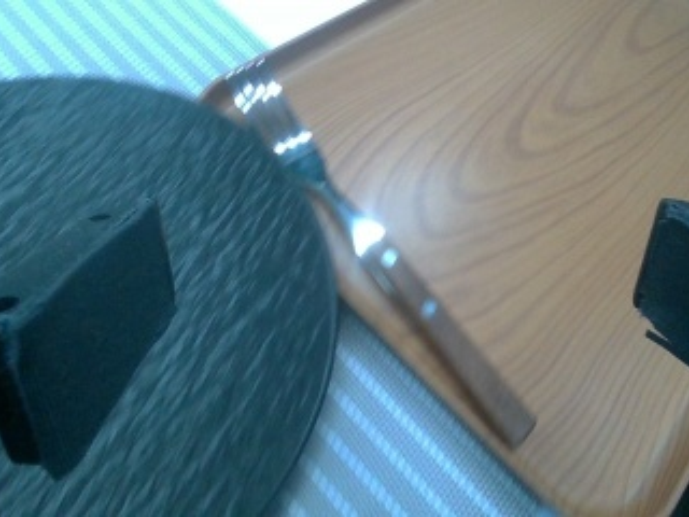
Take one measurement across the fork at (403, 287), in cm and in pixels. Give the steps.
Actual size ≈ 21.3 cm
Endpoints: (238, 70), (521, 442)
Size in the image = √((521 - 238)² + (442 - 70)²) = 467 px
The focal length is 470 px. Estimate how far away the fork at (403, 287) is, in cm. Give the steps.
Distance from the camera = focal length × actual size / size in the image = 470 × 21.3 / 467 = 21.4 cm
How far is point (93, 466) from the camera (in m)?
0.145
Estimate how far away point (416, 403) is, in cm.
18.7
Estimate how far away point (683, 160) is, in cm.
26.8
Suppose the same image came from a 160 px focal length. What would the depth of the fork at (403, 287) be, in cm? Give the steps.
Distance from the camera = focal length × actual size / size in the image = 160 × 21.3 / 467 = 7.3 cm
